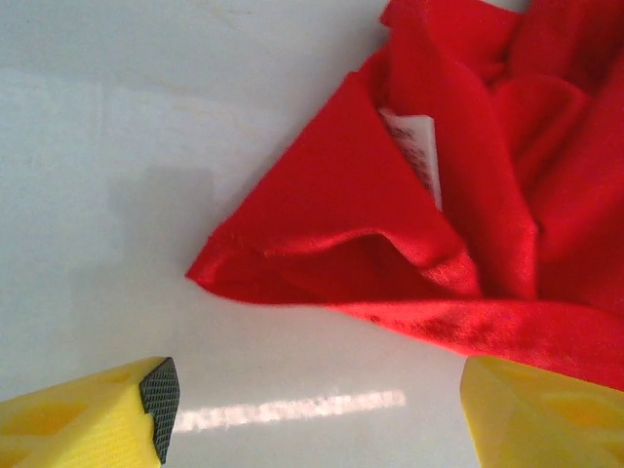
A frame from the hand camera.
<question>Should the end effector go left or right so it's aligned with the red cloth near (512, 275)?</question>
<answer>right</answer>
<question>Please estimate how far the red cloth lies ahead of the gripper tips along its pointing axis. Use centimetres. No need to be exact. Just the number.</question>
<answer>3</answer>
